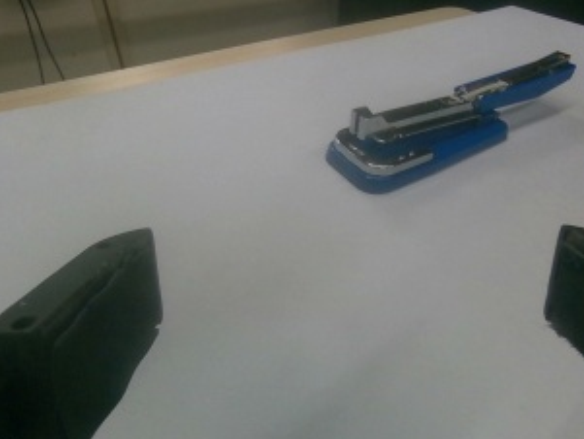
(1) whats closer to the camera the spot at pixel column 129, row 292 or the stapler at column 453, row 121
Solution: the spot at pixel column 129, row 292
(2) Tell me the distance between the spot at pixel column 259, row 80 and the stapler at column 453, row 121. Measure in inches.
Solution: 7.2 in
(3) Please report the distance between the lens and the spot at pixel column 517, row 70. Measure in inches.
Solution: 12.4 in
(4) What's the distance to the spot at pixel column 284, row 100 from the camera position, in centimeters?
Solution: 35.1 cm
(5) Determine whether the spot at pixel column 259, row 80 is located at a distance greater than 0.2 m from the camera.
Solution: yes
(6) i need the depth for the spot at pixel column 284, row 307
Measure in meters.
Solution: 0.193 m
